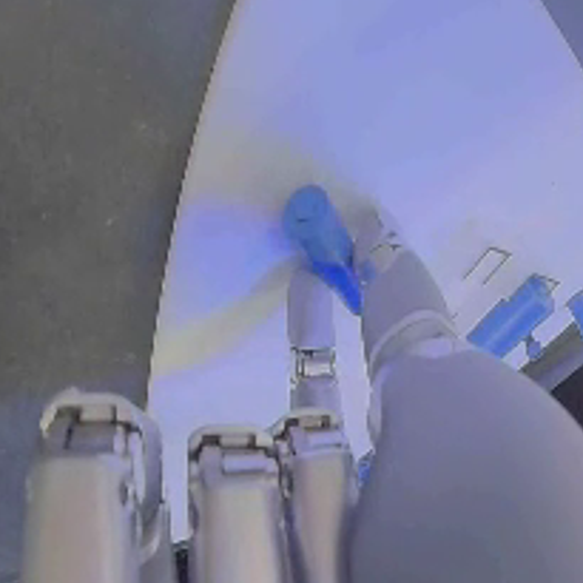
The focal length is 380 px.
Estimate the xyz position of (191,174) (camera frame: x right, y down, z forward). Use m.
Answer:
(-0.025, -0.023, 0.095)

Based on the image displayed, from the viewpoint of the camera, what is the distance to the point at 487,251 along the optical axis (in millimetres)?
143

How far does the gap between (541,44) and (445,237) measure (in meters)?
0.071

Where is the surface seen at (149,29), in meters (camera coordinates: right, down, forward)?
(-0.030, -0.042, 0.071)

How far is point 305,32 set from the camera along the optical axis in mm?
79

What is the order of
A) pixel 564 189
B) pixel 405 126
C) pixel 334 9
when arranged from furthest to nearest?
pixel 564 189 → pixel 405 126 → pixel 334 9

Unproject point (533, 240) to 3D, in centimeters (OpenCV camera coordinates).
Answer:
(12.1, -2.6, 17.1)

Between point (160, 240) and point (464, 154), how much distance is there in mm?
97

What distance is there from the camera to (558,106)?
114 mm

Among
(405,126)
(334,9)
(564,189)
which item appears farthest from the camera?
(564,189)

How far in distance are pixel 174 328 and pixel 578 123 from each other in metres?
0.165

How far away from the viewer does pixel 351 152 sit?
106 millimetres

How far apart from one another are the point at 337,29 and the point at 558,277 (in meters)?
0.219

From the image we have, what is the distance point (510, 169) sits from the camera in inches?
5.10

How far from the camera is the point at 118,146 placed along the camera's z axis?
3.37 inches

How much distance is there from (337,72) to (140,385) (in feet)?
0.379

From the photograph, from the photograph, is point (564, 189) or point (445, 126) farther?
point (564, 189)

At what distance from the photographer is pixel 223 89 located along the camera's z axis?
3.29 inches

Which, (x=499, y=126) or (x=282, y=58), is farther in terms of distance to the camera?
(x=499, y=126)

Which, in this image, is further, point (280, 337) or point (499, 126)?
point (280, 337)

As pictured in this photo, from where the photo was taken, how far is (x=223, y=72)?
8.1 cm

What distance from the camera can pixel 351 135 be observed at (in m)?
0.102
